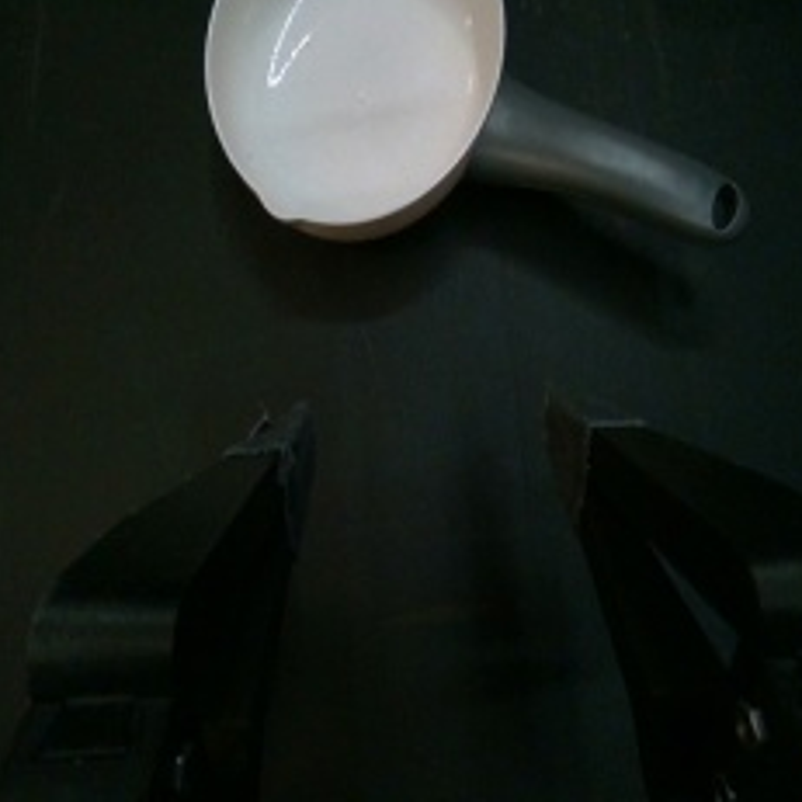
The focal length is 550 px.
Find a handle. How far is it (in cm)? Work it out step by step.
Position in the image: (529, 140)
Edges: (487, 124), (741, 228)
Span in pixels = sqrt((741 - 487)**2 + (228 - 124)**2) = 274 px
True span ~ 8.3 cm
Distance = focal length * true span / span in pixels = 550 * 8.3 / 274 = 16.7 cm
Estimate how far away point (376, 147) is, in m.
0.20
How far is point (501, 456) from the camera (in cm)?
18.3
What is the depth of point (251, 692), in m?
0.10
